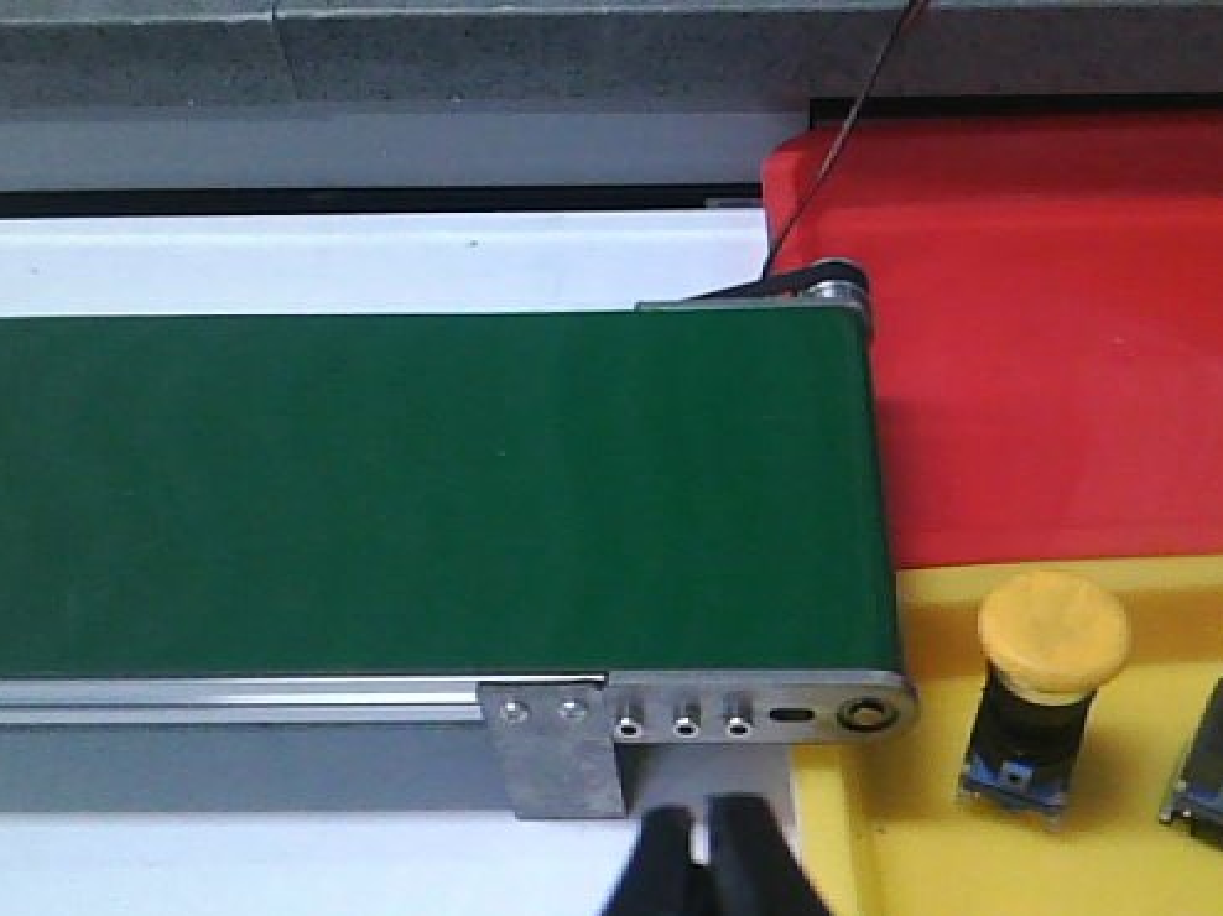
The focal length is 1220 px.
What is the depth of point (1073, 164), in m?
0.544
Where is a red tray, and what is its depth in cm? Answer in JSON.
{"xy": [1174, 332], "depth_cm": 49.8}
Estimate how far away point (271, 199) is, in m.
0.577
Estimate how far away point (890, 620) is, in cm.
32.4
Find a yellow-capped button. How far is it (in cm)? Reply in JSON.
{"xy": [1053, 630], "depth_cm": 30.9}
